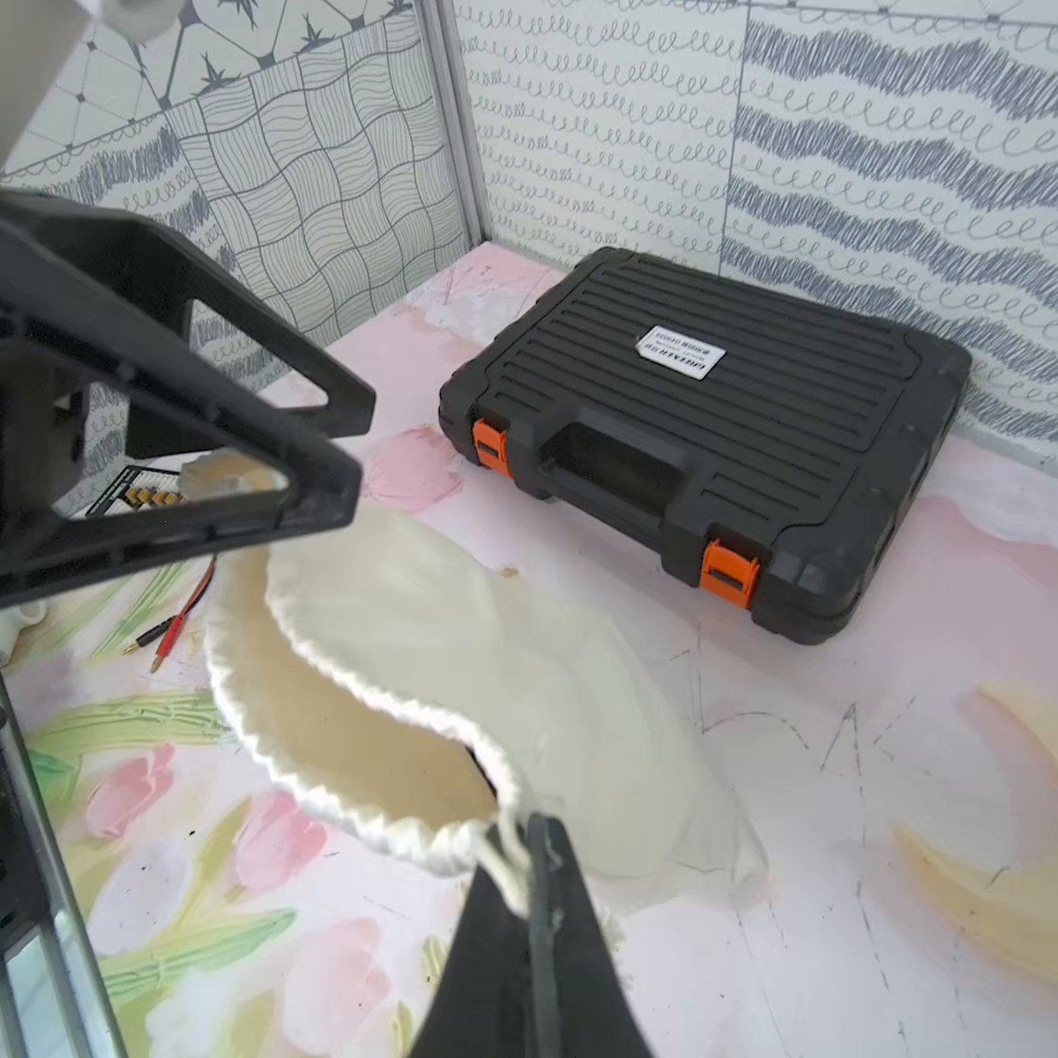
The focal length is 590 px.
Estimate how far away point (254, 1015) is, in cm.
34.1
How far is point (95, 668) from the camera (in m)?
0.501
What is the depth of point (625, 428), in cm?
47.1
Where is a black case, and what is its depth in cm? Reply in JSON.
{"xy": [759, 472], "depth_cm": 42.4}
